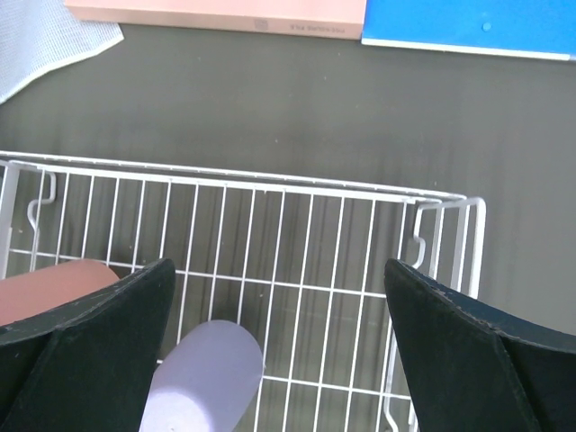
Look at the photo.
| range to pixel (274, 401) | 35.0cm |
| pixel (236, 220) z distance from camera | 36.0cm |
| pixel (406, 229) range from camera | 34.3cm |
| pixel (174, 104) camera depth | 37.1cm |
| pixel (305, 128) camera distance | 35.8cm |
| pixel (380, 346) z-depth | 33.9cm |
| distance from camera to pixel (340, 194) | 31.4cm |
